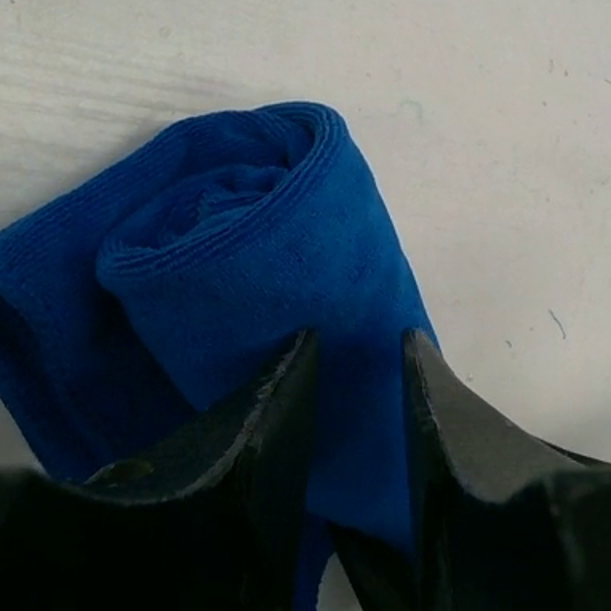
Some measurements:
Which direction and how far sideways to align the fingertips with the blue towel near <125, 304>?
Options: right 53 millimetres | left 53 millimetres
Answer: left 53 millimetres
